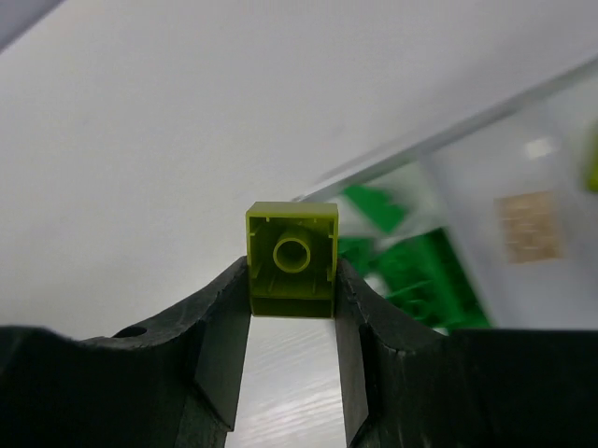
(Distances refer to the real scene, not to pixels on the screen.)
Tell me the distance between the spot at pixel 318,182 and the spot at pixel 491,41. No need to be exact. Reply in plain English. Straight-line distance, the spot at pixel 318,182 to the spot at pixel 491,41: 171 millimetres.
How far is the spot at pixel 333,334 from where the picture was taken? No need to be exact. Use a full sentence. The spot at pixel 333,334 lies at roughly 296 millimetres from the camera.
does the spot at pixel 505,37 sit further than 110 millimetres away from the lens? yes
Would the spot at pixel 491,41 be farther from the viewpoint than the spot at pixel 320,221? yes
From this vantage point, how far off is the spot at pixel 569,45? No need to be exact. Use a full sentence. The z-distance from the camera to the spot at pixel 569,45 is 262 millimetres.
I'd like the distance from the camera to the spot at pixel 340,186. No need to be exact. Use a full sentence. The z-distance from the camera to the spot at pixel 340,186 is 286 millimetres.
